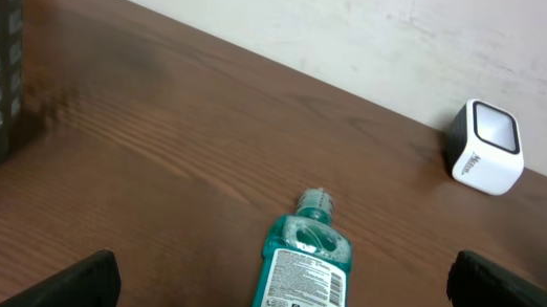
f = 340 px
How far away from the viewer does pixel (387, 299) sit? About 29.1 cm from the camera.
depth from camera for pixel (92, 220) Its depth is about 26.3 cm.
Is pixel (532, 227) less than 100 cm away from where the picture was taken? yes
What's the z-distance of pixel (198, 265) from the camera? Around 26.2 cm.
